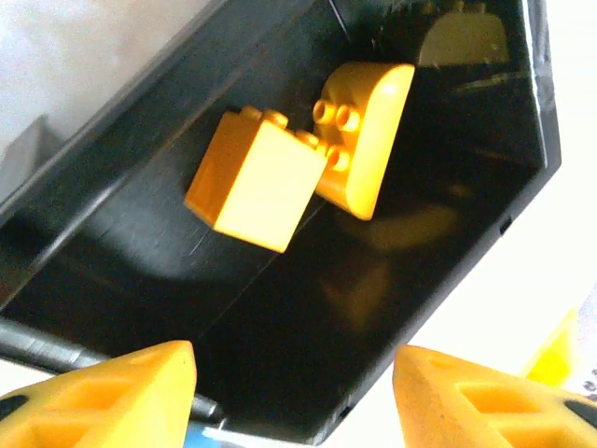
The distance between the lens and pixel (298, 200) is 13.4 centimeters.
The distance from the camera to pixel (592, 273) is 47.5 centimeters.
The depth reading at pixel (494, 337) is 38.6 centimeters.
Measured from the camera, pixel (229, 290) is 17.7 centimeters away.
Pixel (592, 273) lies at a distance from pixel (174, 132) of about 58.4 centimeters.
